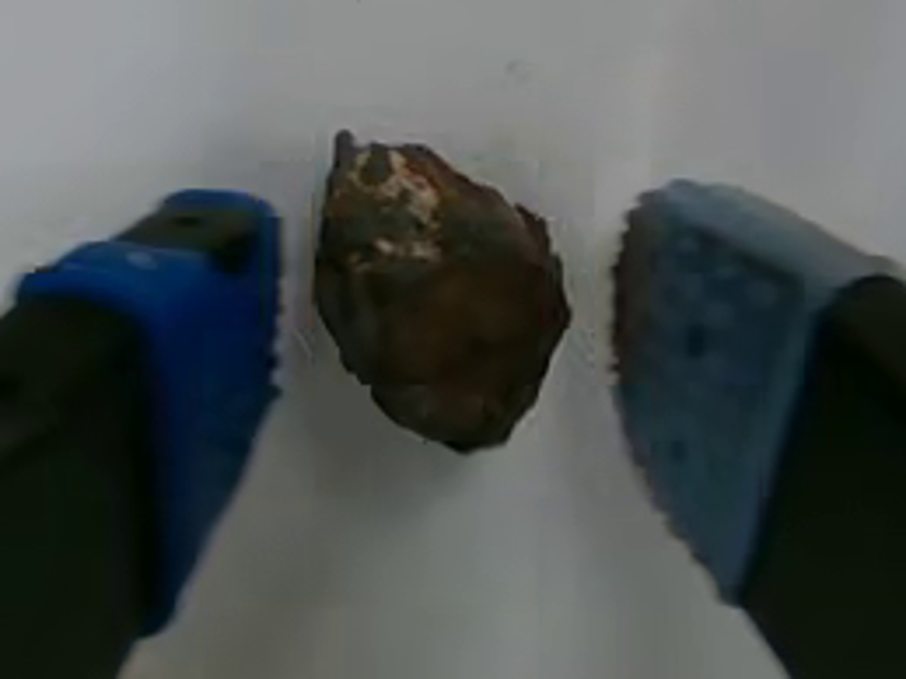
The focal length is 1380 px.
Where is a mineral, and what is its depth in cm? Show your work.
Position in the image: (442, 295)
Endpoints: (316, 246), (554, 348)
Size in pixels = √((554 − 316)² + (348 − 246)²) = 259 px
Physical size ≈ 2.4 cm
Distance from the camera = focal length × physical size / size in pixels = 1380 × 2.4 / 259 = 12.8 cm
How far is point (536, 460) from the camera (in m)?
0.131
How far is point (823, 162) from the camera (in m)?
0.126
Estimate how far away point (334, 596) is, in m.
0.133
